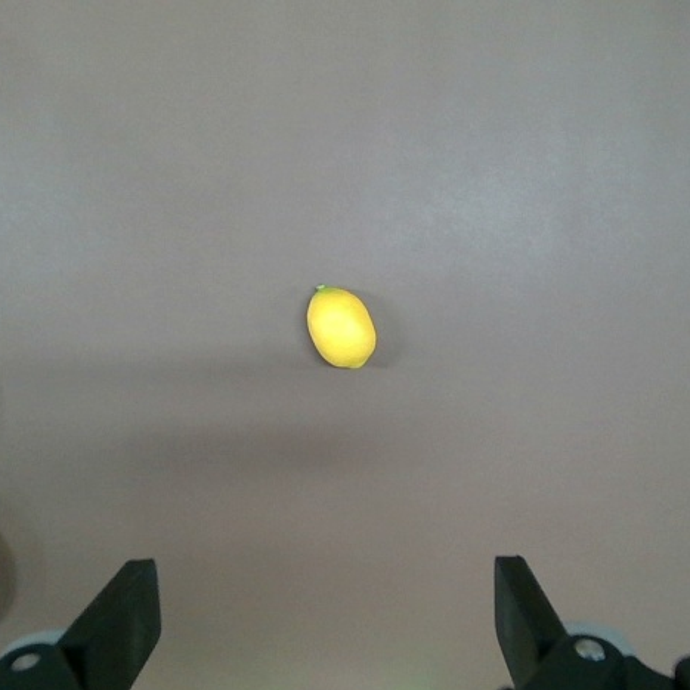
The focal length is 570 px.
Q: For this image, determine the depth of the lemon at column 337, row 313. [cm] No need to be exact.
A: 55 centimeters
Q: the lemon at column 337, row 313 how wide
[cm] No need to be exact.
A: 6 centimeters
